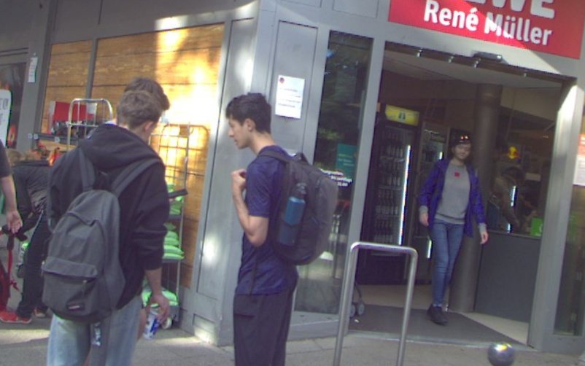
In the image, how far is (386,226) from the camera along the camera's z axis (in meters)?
9.15

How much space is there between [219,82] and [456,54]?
1.95 m

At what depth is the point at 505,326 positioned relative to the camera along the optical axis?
24.0 ft

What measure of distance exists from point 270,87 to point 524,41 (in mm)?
2245

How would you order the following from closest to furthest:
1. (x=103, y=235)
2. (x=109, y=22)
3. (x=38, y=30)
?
(x=103, y=235) < (x=109, y=22) < (x=38, y=30)

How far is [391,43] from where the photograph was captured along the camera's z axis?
232 inches

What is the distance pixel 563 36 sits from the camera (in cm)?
625

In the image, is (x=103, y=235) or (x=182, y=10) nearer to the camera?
(x=103, y=235)

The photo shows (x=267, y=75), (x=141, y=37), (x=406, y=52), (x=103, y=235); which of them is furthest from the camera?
(x=141, y=37)

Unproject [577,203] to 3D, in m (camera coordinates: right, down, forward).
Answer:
(2.60, 0.18, 6.79)

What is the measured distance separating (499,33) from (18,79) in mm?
6198

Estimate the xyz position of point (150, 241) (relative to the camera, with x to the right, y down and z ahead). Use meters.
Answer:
(-0.58, 0.23, 2.89)

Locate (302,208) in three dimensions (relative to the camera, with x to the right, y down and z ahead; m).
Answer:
(0.04, 0.11, 3.16)

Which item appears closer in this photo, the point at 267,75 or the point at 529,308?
the point at 267,75

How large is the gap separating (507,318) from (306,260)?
5020 mm

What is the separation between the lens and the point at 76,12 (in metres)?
8.08

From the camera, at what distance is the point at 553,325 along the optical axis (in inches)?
248

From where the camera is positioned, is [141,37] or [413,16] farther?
[141,37]

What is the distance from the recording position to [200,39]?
6126 millimetres

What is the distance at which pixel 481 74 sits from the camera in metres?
7.32

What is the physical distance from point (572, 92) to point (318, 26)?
2377mm

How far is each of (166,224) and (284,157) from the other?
2.19 feet

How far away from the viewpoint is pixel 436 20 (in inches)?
232
